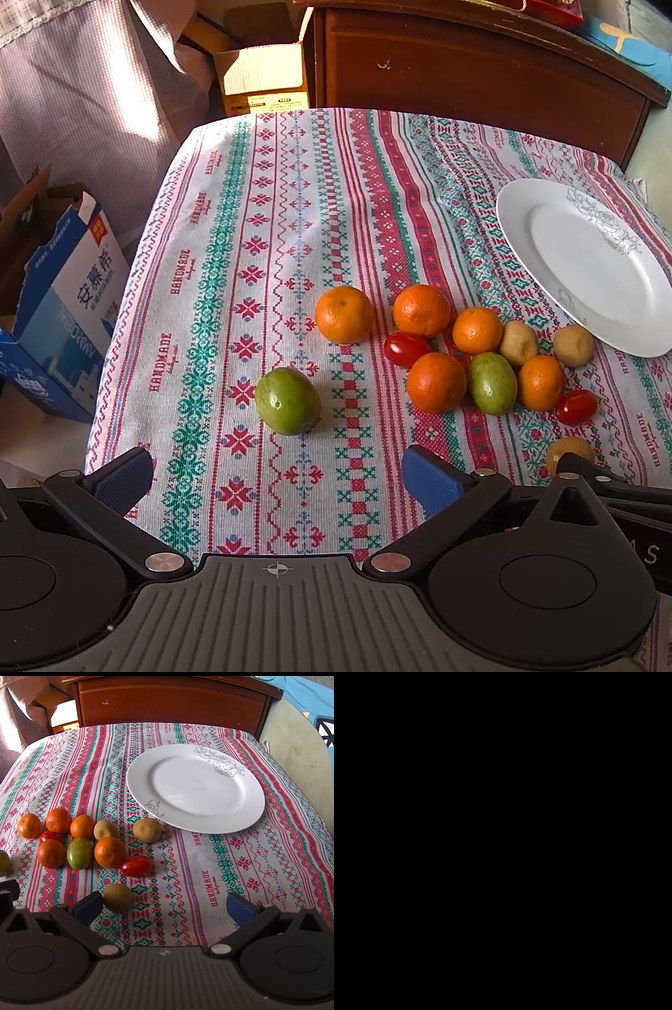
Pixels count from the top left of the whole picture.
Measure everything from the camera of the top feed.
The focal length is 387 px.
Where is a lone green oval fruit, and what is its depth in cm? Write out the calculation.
Pixel: (287, 401)
Opposite edges: (271, 371), (303, 433)
Apparent size = √((303 − 271)² + (433 − 371)²) = 70 px
Actual size ≈ 3.4 cm
Depth = focal length × actual size / apparent size = 387 × 3.4 / 70 = 18.8 cm
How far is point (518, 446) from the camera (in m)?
0.180
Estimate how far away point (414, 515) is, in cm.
16.3
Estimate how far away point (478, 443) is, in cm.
18.4
